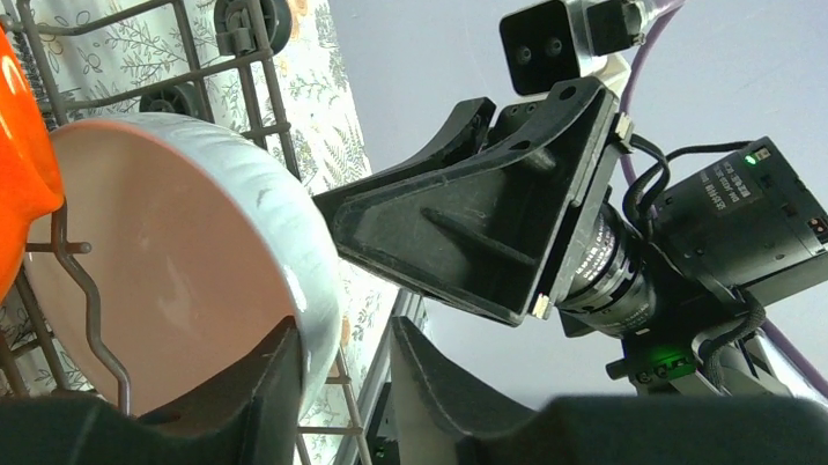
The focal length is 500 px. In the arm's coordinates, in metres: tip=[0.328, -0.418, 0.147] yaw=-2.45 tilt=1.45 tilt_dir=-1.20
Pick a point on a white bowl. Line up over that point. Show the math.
White bowl: pixel (208, 263)
Where the gripper would land: (49, 345)
Gap right in the image ≈ -0.023 m (measured in the arm's xy plane; from this camera angle, the point appears right of the landing spot)
Gap up in the image ≈ 0.015 m
Image right, in the arm's axes = (cos(yaw), sin(yaw)) = (cos(-2.45), sin(-2.45)) = (-0.770, -0.638)
Image up, in the arm's axes = (-sin(yaw), cos(yaw)) = (0.638, -0.770)
Move = gap right × image right + gap up × image up = -0.023 × (-0.770, -0.638) + 0.015 × (0.638, -0.770) = (0.027, 0.003) m
Target = tip + move = (0.328, -0.418) + (0.027, 0.003) = (0.355, -0.415) m
Length of the move = √(0.027² + 0.003²) = 0.027 m
Lined up before the move (within 0.02 m)? 0.027 ≥ 0.02, so no
